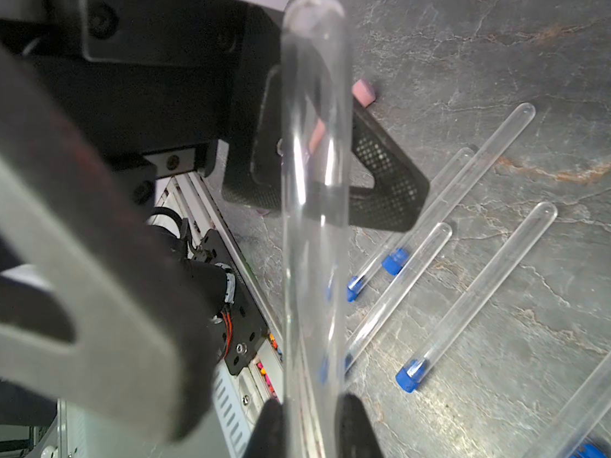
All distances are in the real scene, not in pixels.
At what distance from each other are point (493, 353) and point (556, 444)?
2.15 inches

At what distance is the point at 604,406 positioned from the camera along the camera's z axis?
208mm

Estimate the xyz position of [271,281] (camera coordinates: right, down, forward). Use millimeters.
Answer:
(-38, 55, 427)

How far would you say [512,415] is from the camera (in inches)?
9.36

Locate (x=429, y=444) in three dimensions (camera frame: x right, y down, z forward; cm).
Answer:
(8.8, 14.3, 26.8)

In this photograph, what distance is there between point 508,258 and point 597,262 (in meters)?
0.049

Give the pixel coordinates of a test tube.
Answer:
(313, 235)

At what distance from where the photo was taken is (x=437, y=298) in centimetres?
28.9

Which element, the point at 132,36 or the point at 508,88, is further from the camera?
the point at 508,88

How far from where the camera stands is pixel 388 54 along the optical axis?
38.6cm

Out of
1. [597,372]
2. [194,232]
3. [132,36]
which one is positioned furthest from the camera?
[194,232]

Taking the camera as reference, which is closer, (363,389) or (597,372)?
(597,372)

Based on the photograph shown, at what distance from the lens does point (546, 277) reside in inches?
9.55

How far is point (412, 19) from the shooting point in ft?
1.232

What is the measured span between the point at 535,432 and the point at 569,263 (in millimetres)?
99

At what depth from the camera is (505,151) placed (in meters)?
0.279

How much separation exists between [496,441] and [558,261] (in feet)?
0.377

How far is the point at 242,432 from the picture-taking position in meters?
0.400
